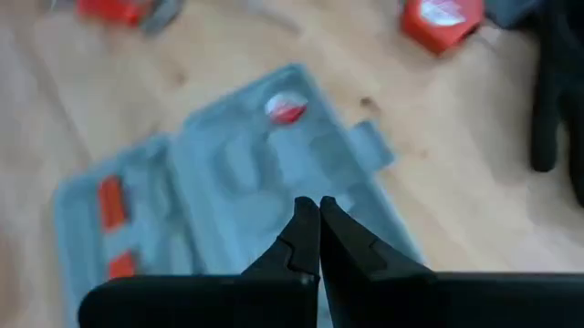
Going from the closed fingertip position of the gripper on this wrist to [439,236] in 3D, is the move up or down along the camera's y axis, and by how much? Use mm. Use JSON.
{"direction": "down", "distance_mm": 34}

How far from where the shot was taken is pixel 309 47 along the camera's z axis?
0.292m

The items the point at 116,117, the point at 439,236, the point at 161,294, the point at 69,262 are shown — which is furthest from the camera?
the point at 116,117

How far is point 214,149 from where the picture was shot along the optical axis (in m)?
0.264

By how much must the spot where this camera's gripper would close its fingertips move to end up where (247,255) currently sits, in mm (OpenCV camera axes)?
(-44, 51, 117)

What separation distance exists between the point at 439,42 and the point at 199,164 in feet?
0.756

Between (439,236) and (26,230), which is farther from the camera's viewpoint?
(26,230)

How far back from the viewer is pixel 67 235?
0.261m

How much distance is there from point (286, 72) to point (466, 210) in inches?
7.20

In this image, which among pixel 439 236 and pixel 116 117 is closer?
pixel 439 236

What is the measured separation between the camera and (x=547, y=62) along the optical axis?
0.212m

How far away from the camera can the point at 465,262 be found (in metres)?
0.208

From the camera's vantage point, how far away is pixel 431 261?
0.697 ft

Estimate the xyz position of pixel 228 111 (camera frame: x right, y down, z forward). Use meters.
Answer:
(-0.057, -0.048, 0.265)

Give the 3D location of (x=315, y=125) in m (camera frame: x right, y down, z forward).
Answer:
(0.020, -0.034, 0.252)

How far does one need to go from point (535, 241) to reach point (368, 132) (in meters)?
0.139

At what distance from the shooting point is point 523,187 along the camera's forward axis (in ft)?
0.714

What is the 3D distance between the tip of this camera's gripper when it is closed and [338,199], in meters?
0.119

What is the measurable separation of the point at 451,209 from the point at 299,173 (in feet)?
0.387

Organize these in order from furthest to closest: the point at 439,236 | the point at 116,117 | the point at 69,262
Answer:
the point at 116,117, the point at 69,262, the point at 439,236

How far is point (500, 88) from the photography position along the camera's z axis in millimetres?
245

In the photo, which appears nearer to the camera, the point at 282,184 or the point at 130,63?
the point at 282,184

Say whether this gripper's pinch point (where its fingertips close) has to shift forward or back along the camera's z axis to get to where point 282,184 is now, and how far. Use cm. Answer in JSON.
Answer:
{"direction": "forward", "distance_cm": 13.2}

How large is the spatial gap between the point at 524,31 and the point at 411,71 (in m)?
0.103

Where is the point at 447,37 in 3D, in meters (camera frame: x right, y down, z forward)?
(0.130, -0.107, 0.245)

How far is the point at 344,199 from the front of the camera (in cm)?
22.4

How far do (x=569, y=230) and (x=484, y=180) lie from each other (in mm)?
61
